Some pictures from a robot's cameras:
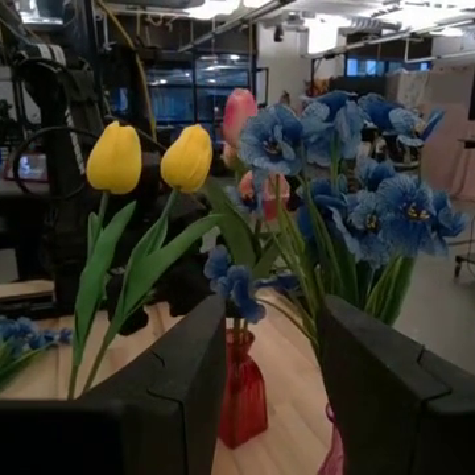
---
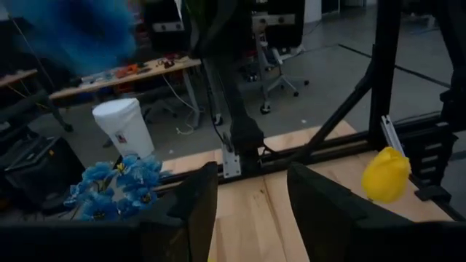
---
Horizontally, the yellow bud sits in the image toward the right.
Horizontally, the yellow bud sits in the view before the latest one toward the left.
